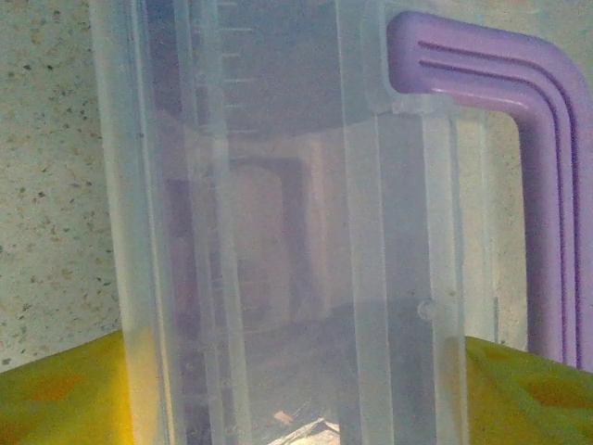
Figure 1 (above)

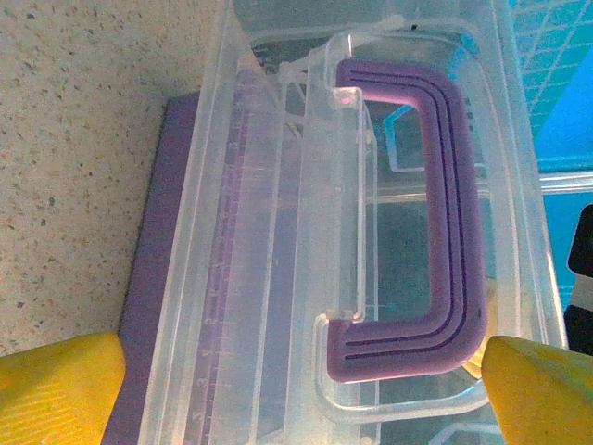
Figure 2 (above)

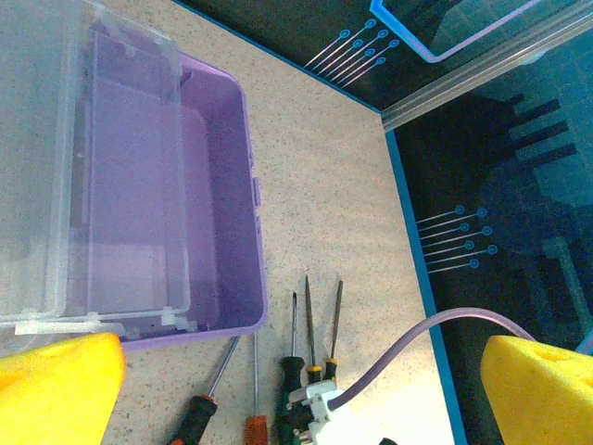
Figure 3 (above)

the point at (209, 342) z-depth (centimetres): 36
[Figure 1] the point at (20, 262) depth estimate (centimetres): 16
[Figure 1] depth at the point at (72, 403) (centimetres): 6
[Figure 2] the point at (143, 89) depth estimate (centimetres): 25
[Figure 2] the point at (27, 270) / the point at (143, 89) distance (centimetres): 14
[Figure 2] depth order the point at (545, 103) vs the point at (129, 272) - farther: point at (545, 103)
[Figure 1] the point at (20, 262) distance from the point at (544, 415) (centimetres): 20
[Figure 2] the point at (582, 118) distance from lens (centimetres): 56
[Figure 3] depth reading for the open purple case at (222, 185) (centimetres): 40
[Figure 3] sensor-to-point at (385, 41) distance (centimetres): 62
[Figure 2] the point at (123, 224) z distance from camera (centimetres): 23
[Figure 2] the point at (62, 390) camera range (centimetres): 7
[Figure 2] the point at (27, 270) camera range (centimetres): 17
